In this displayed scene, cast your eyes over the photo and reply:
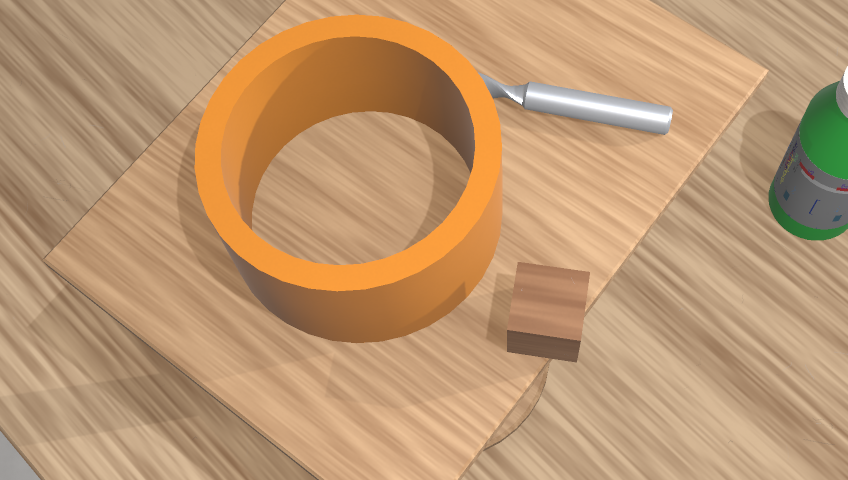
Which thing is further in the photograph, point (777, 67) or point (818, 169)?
point (777, 67)

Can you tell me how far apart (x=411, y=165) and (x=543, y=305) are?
7.6 cm

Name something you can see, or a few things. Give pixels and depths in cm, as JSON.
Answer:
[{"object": "cube", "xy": [547, 311], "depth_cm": 36.2}]

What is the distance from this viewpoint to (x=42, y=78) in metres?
0.686

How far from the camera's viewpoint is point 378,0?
0.435 meters

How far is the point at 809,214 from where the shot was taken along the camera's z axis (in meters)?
0.595

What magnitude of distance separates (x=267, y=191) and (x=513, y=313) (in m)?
0.100

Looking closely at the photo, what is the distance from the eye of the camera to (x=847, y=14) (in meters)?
0.670

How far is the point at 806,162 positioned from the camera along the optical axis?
22.15 inches

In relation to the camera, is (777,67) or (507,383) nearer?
(507,383)

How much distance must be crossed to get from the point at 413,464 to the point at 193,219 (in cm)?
11.2

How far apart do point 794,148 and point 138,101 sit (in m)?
0.353

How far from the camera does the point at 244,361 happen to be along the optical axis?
386mm

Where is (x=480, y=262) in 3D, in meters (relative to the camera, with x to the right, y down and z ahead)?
(0.018, 0.007, 0.378)

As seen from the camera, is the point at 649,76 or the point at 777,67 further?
the point at 777,67

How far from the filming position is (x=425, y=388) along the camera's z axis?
37.8cm

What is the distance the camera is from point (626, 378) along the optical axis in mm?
598

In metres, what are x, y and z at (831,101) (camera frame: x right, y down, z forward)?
(0.181, -0.061, 0.536)
